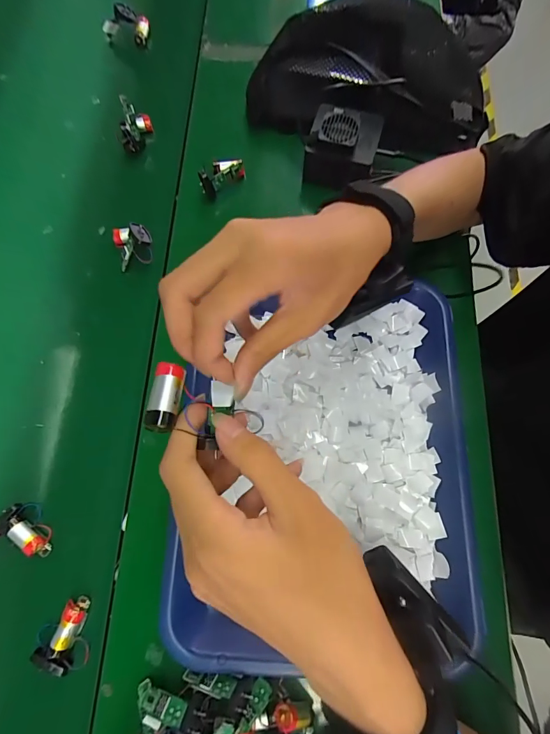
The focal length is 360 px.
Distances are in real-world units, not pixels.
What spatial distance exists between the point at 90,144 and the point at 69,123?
0.03 meters

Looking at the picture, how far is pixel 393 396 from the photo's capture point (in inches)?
13.89

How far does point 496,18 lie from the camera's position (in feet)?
2.72

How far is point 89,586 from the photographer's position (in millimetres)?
383

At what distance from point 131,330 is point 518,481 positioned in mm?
433

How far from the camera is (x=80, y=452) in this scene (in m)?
0.42

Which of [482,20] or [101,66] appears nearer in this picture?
[101,66]

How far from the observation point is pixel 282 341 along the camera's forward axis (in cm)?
20.6

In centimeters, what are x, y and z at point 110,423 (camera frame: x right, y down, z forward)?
(-20.2, 7.0, 44.3)

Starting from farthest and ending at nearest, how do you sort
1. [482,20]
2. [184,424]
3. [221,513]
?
[482,20]
[184,424]
[221,513]

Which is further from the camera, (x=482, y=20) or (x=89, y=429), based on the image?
(x=482, y=20)

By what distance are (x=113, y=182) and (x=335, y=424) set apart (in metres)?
0.44

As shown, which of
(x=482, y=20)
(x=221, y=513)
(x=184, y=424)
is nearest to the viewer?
(x=221, y=513)

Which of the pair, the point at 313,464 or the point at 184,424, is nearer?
the point at 184,424

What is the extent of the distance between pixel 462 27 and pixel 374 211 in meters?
0.97

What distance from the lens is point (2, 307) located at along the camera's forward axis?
1.292ft

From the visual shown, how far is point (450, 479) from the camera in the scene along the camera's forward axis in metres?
0.32

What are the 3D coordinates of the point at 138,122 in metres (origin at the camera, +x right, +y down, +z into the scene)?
(-0.171, -0.307, 0.453)

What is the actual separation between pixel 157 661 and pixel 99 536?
0.16 m

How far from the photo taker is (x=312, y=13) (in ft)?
1.34

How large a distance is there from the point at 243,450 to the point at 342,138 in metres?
0.36

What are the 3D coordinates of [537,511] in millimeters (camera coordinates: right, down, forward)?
(221, 122, 303)

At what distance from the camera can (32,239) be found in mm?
413
